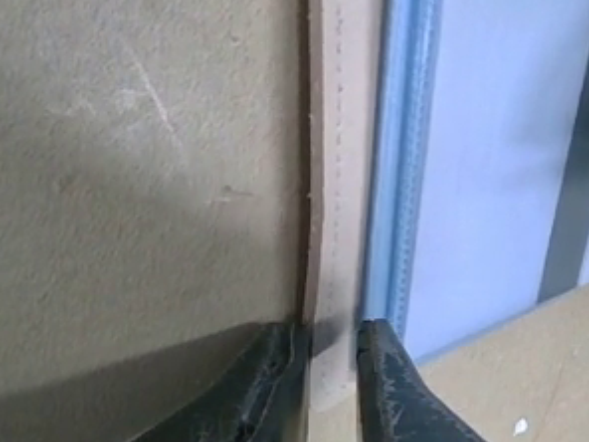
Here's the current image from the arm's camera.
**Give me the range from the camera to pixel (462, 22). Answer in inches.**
Approx. 5.5 inches

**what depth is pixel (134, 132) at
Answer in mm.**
Approx. 120 millimeters

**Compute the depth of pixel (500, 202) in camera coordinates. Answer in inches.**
Approx. 6.3 inches

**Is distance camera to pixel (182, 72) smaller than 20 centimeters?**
Yes

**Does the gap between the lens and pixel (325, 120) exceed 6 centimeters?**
Yes

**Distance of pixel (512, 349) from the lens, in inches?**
Approx. 8.0 inches

